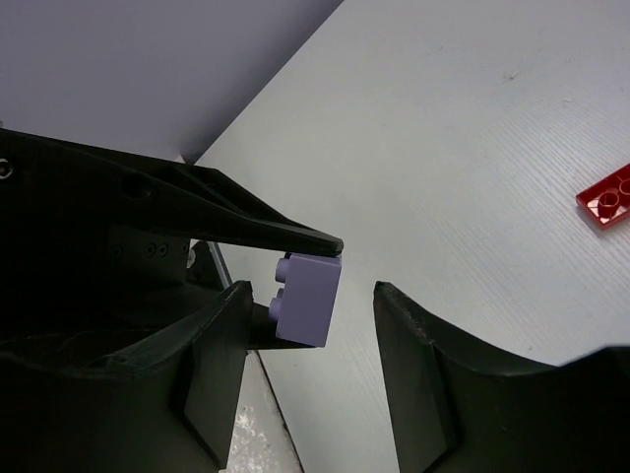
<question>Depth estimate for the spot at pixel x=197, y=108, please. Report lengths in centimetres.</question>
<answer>~64 centimetres</answer>
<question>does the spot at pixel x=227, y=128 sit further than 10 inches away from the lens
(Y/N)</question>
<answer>Y</answer>
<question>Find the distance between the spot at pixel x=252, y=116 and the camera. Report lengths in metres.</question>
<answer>~0.61 metres</answer>
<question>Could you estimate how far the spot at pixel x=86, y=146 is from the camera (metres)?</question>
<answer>~0.13 metres</answer>
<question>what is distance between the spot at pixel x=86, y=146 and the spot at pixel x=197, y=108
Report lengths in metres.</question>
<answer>~0.55 metres</answer>
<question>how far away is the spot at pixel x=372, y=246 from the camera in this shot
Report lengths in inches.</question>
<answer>~17 inches</answer>
